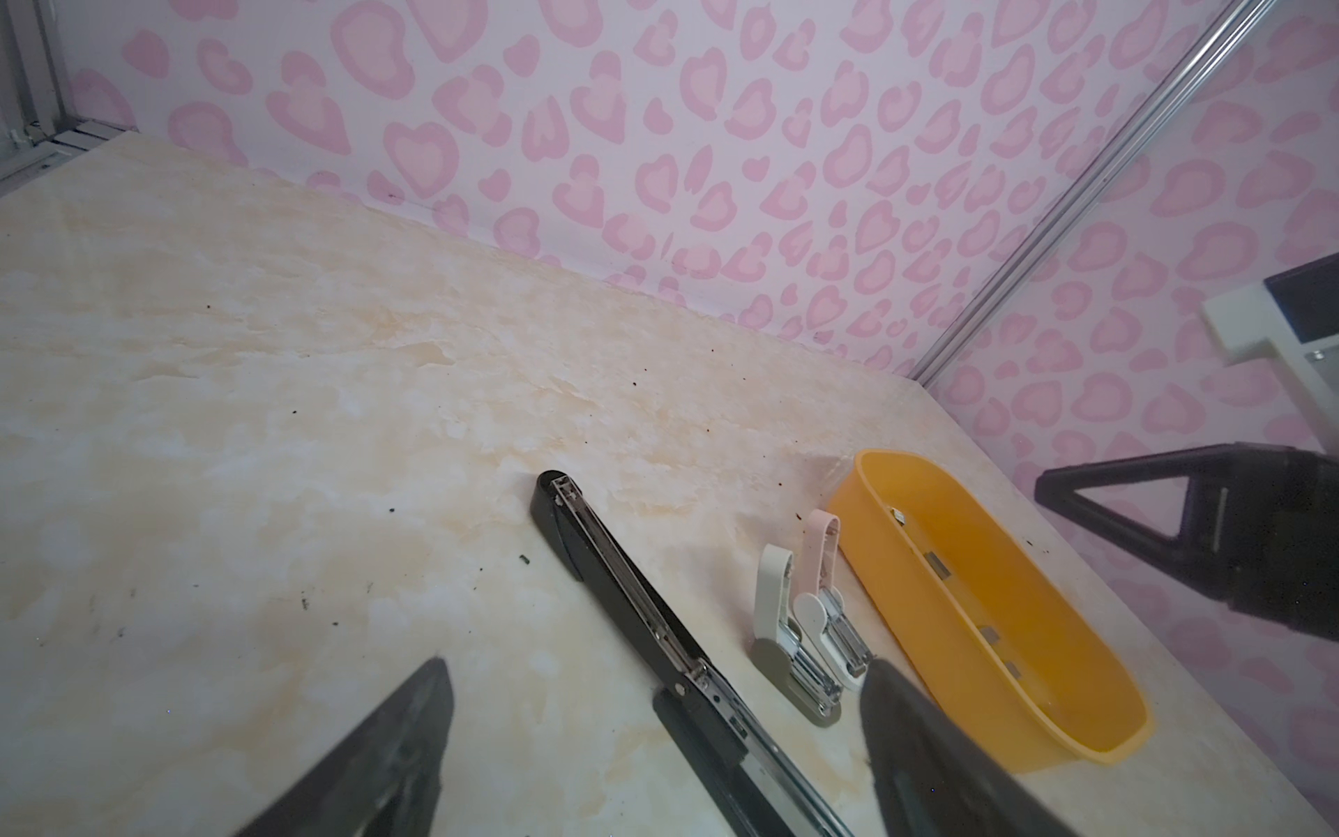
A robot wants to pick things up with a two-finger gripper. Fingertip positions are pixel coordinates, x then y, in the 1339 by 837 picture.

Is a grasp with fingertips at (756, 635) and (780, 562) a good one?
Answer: Yes

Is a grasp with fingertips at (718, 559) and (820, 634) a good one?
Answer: Yes

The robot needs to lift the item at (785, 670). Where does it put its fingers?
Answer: [[778, 699], [806, 641]]

